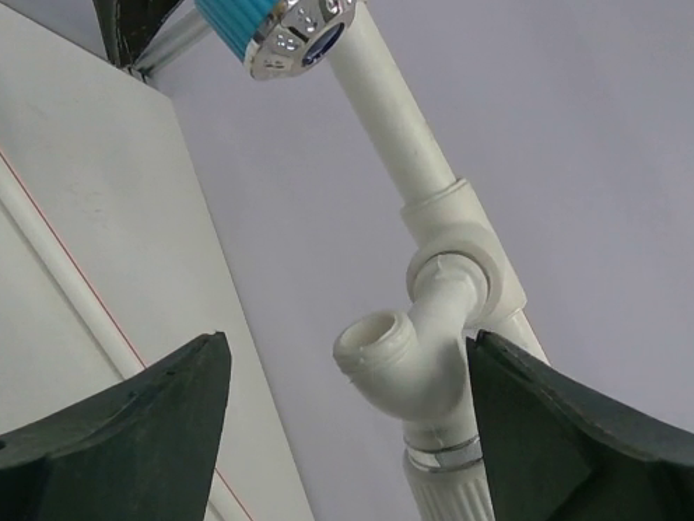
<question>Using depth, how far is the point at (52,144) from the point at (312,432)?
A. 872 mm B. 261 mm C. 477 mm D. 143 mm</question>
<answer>C. 477 mm</answer>
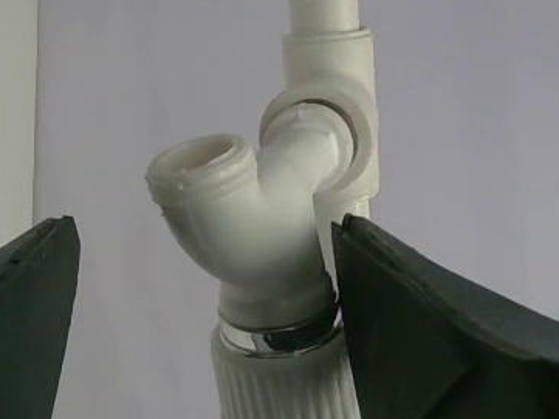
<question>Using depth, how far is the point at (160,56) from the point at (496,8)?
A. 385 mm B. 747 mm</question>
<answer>A. 385 mm</answer>
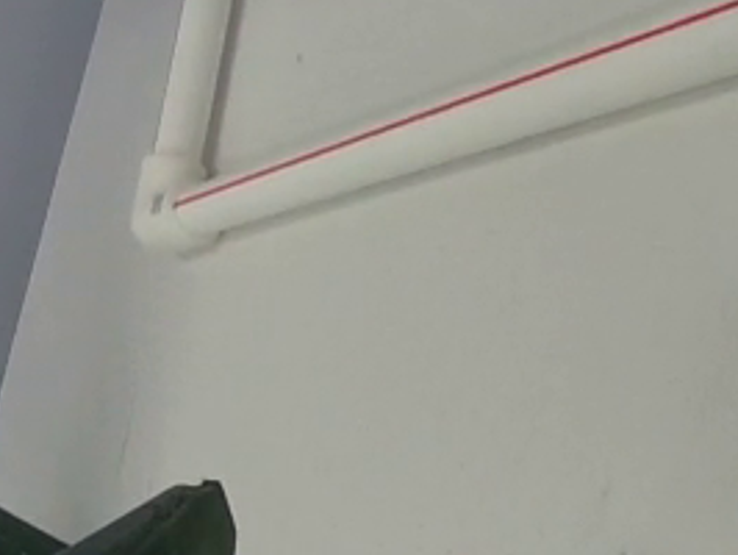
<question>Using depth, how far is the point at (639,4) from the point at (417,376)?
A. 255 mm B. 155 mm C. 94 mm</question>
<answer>B. 155 mm</answer>
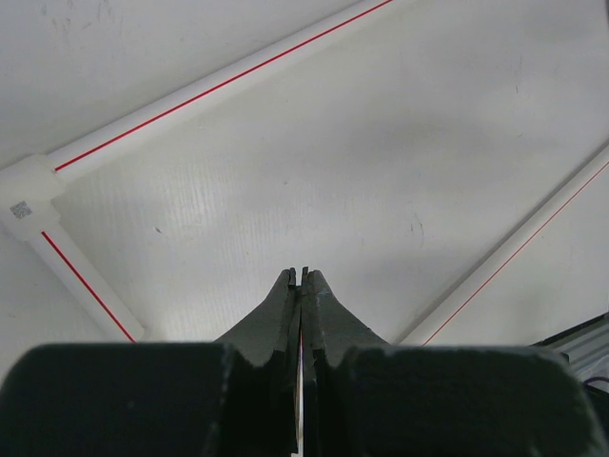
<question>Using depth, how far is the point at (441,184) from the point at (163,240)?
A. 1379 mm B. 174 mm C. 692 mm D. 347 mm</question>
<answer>D. 347 mm</answer>
